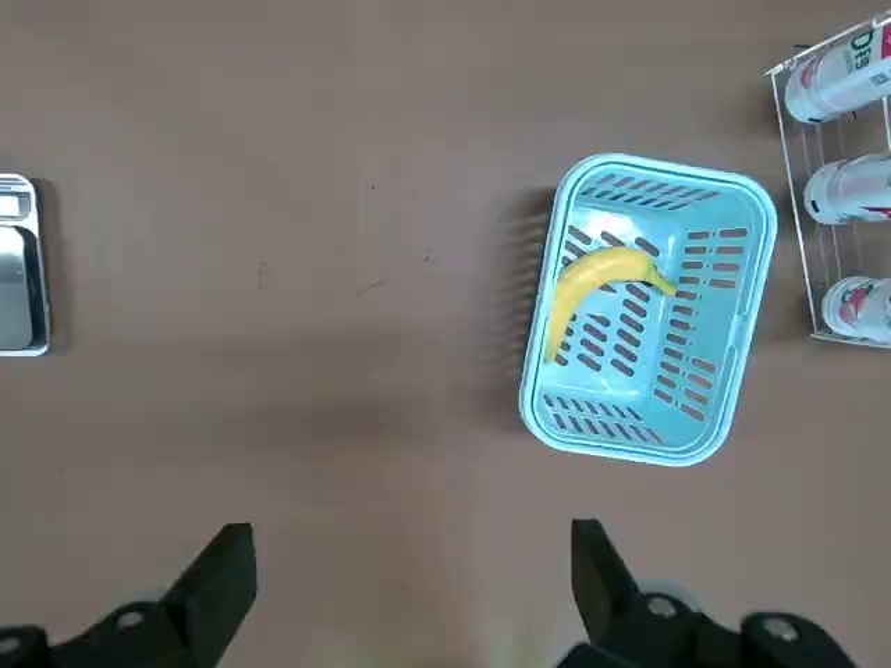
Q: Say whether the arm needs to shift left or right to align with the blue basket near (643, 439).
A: right
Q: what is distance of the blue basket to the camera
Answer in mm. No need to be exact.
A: around 546 mm
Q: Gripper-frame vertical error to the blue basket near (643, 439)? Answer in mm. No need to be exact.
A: down: 95 mm
